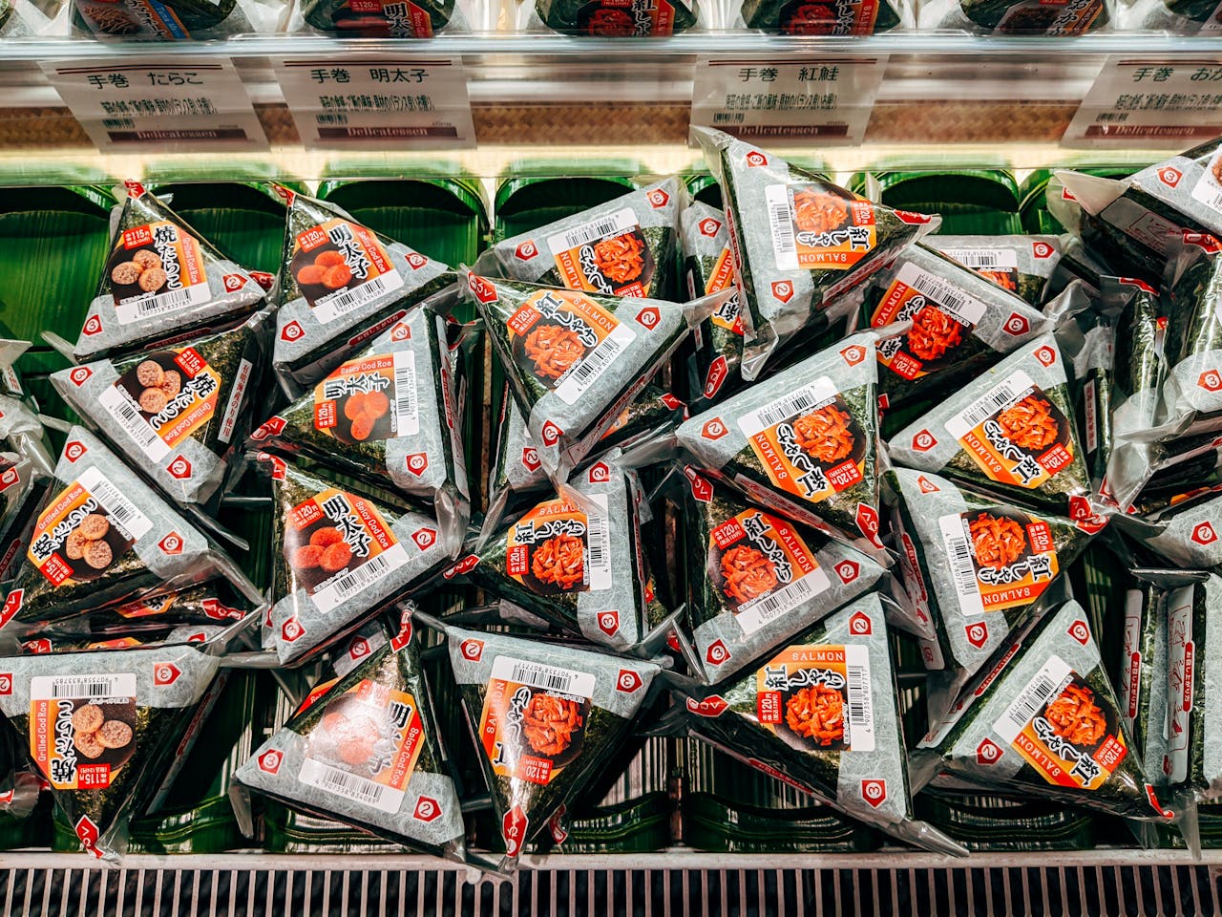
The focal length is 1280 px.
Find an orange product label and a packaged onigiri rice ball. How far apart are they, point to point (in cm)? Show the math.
Orange product label: pixel (1063, 729), depth ≈ 56.0 cm
Packaged onigiri rice ball: pixel (160, 282), depth ≈ 62.0 cm
Gap across the image ≈ 46.4 cm
Depth gap = 62.0 − 56.0 = 6.0 cm
Straight-line distance = √(gap across the image² + depth gap²) = √(46.4² + 6.0²) = 46.8 cm
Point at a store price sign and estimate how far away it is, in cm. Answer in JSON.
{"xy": [159, 104], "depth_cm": 60.2}
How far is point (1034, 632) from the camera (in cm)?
58.1
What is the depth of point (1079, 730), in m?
0.560
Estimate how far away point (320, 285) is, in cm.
61.1
